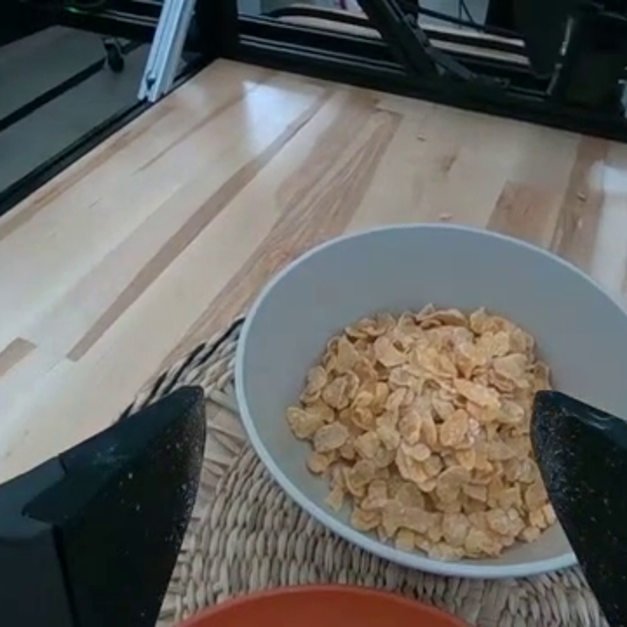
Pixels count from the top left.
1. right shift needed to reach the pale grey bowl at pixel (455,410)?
yes
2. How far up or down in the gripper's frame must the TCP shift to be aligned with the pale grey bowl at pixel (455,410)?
down 0.06 m
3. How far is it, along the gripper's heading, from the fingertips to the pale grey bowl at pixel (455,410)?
0.12 m
